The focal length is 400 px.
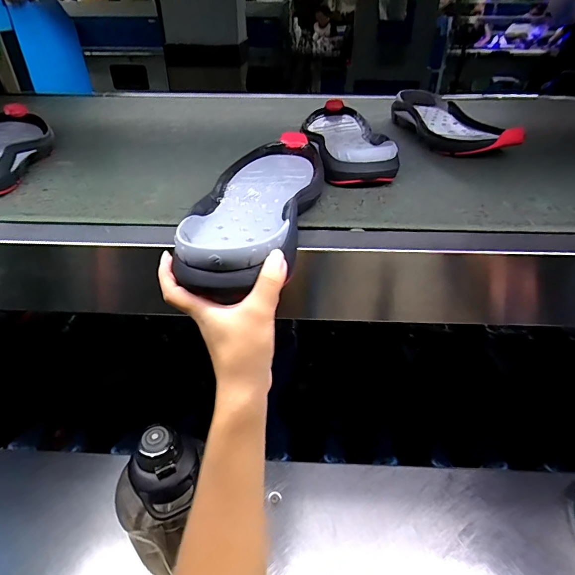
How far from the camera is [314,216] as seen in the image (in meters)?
0.469

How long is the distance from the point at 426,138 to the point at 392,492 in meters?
0.562

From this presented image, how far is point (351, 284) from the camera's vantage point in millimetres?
855

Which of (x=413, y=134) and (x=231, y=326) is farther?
(x=413, y=134)

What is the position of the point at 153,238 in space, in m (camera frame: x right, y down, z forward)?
(-0.138, -0.050, 0.409)

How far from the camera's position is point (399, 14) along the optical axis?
220.4 centimetres

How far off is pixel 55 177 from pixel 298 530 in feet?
2.013

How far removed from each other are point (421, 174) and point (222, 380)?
449 mm

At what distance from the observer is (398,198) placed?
19.70 inches

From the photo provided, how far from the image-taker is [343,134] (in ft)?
2.168

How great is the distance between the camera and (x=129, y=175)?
58.0 centimetres

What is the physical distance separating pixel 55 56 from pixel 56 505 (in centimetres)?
103.1

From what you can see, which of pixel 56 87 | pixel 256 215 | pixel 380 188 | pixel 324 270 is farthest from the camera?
pixel 56 87

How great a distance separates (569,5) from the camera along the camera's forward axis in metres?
1.224

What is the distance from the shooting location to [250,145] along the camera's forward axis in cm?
65.5

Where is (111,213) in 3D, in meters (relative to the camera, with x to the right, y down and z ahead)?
(-0.207, -0.087, 0.469)

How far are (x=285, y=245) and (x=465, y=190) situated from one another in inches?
12.71

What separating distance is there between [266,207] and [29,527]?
58.2 cm

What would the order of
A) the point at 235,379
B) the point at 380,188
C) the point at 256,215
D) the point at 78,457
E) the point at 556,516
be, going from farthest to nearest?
the point at 78,457 → the point at 556,516 → the point at 380,188 → the point at 256,215 → the point at 235,379

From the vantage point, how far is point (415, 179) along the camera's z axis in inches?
22.24

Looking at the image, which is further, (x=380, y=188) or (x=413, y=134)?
(x=413, y=134)

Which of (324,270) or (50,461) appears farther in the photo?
(324,270)

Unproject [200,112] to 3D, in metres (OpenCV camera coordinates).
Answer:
(-0.187, -0.377, 0.860)
